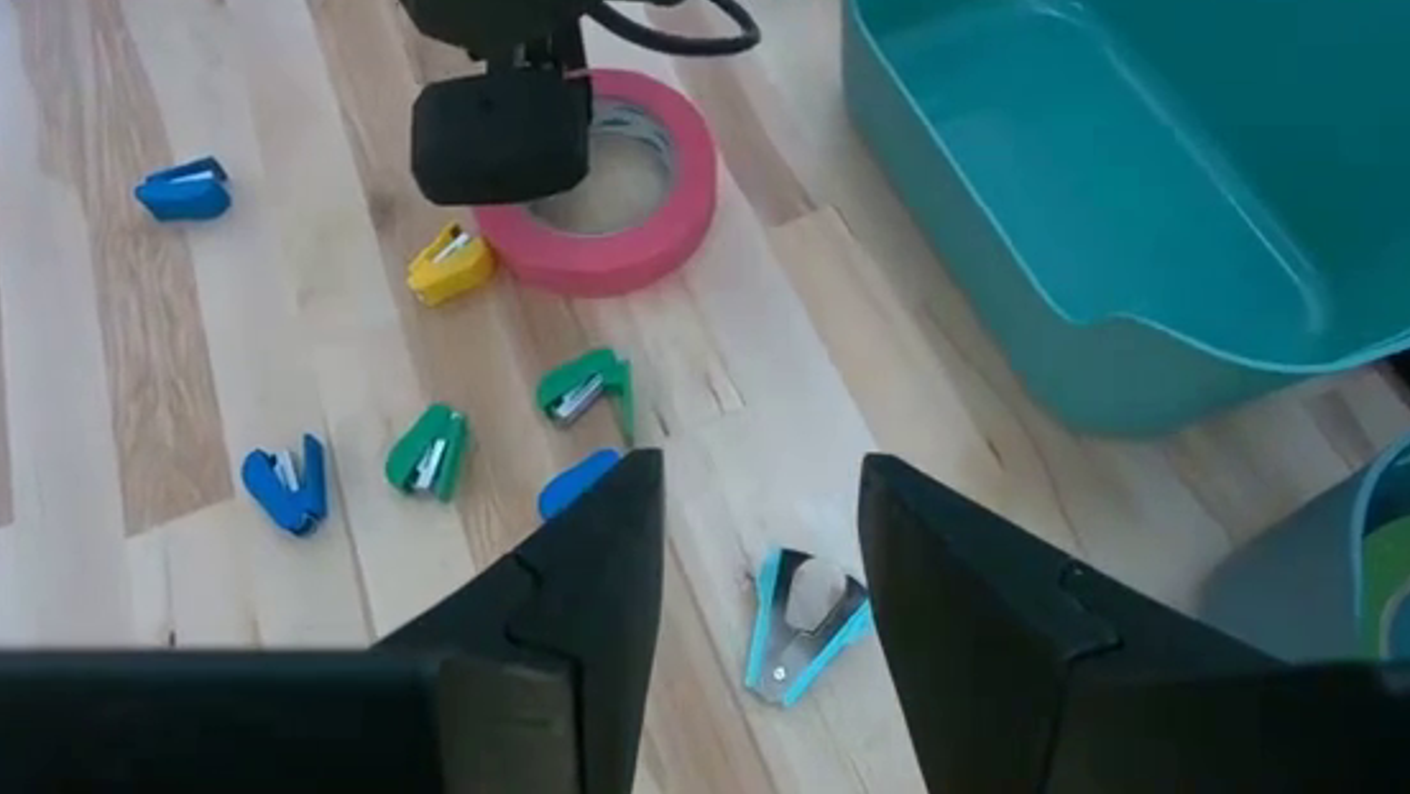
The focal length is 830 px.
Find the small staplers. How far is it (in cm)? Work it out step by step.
Location: (422, 453)
Edge pixels: (416, 494), (438, 405)
Size in pixels = √((438 - 416)² + (494 - 405)²) = 92 px
True size ≈ 3.8 cm
Distance from the camera = focal length · true size / size in pixels = 830 · 3.8 / 92 = 34.3 cm
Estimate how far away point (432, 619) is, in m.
0.064
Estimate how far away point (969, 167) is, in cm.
41.4
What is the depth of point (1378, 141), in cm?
34.0
